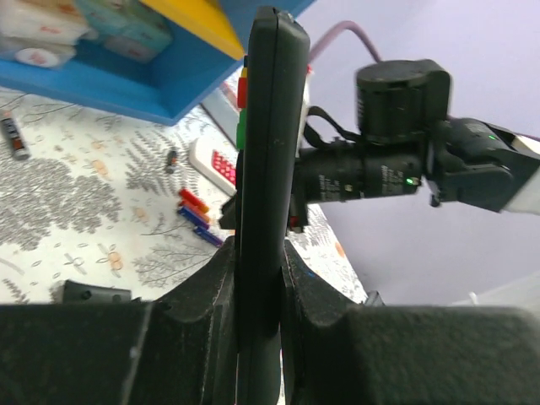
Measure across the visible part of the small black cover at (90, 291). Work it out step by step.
Physical size ≈ 5.2 cm
Opposite edges: (62, 291), (131, 293)
Apparent size = √((131 − 62)² + (293 − 291)²) = 69 px
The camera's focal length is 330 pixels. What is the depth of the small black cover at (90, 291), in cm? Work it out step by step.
Distance from the camera = focal length × physical size / apparent size = 330 × 5.2 / 69 = 24.9 cm
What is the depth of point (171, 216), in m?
0.364
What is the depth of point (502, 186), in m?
0.266
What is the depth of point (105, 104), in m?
0.351
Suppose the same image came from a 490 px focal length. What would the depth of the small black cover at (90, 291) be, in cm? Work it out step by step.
Distance from the camera = focal length × physical size / apparent size = 490 × 5.2 / 69 = 36.9 cm
